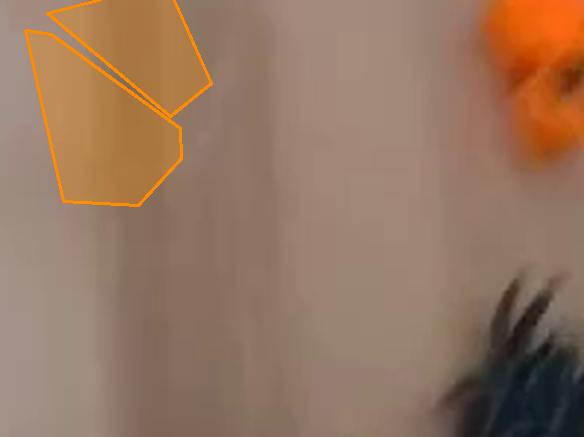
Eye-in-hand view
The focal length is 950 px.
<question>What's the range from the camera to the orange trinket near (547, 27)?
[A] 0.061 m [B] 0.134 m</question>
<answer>B</answer>
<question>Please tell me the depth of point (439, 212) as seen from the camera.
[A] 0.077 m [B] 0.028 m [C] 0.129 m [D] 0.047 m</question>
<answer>C</answer>
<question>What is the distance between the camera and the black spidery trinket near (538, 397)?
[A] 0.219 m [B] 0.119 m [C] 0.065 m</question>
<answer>B</answer>
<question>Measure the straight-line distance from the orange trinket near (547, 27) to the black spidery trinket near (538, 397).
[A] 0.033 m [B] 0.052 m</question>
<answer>B</answer>
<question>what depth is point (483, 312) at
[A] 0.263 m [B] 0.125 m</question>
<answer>B</answer>
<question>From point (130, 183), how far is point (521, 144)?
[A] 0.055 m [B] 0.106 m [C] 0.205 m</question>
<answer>A</answer>
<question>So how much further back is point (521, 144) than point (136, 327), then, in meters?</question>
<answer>0.020 m</answer>
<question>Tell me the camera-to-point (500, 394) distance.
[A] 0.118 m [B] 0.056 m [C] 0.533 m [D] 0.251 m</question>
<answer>A</answer>
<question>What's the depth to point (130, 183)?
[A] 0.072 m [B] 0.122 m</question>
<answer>B</answer>
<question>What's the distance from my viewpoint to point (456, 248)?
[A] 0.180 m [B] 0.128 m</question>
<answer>B</answer>
